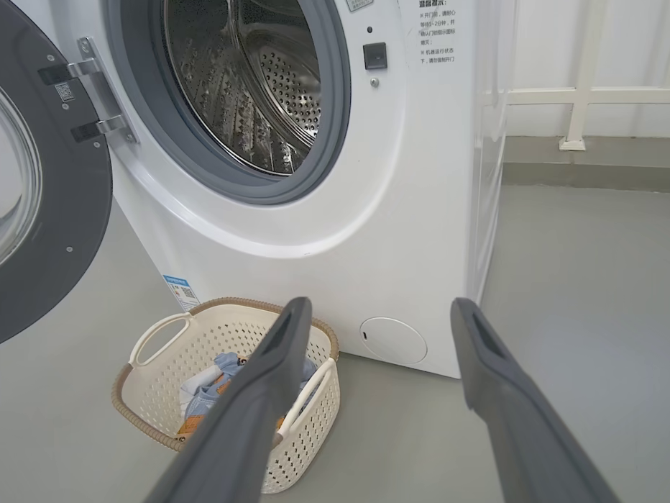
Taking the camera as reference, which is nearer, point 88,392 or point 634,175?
point 88,392

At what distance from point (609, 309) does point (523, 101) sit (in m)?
0.629

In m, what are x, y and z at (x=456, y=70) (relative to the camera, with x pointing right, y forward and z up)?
(0.097, 0.277, 0.146)

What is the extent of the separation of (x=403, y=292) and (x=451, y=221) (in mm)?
129

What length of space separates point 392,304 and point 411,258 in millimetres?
89

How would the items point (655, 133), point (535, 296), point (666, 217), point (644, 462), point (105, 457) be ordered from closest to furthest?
1. point (644, 462)
2. point (105, 457)
3. point (535, 296)
4. point (666, 217)
5. point (655, 133)

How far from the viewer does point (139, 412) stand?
0.484m

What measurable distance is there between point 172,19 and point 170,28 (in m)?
0.015

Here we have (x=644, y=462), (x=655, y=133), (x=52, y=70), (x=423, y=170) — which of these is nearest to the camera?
(x=423, y=170)

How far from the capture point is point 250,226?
53.4 cm

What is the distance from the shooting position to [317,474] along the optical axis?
18.30 inches

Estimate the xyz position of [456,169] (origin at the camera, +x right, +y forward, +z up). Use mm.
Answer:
(114, 324, 77)

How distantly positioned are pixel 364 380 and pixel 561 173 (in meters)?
0.812

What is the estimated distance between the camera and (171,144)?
50.5cm

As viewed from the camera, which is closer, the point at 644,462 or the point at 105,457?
the point at 644,462

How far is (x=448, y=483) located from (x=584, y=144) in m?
1.001

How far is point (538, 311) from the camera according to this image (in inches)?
24.17

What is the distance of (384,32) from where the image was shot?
30.1cm

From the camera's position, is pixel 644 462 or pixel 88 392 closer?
pixel 644 462

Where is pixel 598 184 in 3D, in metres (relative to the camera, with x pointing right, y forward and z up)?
(0.727, 0.912, 0.185)

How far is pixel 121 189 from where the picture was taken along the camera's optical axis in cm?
59.9

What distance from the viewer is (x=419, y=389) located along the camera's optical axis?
1.756 ft

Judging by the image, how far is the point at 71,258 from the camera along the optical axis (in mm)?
501
